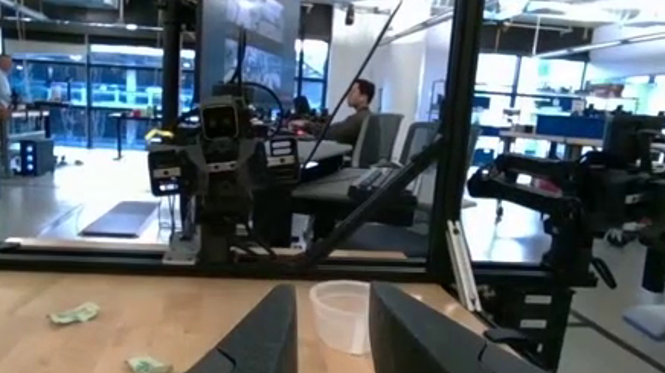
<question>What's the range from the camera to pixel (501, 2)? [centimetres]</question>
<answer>538.0 cm</answer>
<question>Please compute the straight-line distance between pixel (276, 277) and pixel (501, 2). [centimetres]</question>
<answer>535.4 cm</answer>
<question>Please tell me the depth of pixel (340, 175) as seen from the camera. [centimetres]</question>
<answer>144.1 cm</answer>
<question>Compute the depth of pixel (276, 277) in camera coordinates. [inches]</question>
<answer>30.4 in</answer>
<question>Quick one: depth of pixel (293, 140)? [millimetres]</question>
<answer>624 mm</answer>
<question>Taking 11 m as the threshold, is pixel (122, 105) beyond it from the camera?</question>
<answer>no</answer>
